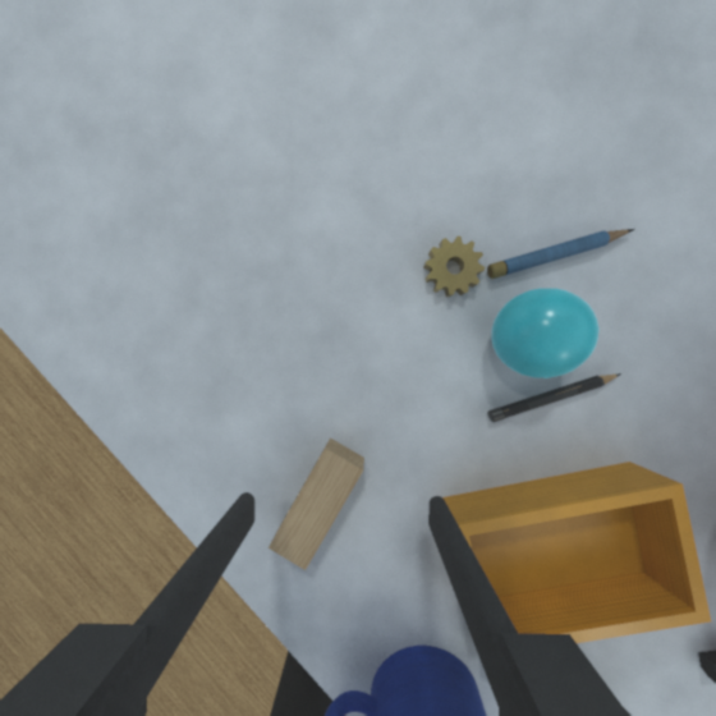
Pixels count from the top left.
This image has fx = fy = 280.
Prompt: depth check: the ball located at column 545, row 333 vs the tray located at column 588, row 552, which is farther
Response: That would be the tray.

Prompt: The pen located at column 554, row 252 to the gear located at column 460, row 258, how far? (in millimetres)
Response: 63 millimeters or so.

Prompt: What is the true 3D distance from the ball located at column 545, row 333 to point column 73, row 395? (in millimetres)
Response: Just about 341 millimeters.

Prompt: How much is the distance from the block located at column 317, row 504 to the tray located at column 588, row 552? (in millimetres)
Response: Close to 201 millimeters.

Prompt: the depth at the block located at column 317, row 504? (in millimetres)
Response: The block located at column 317, row 504 sits about 196 millimeters away.

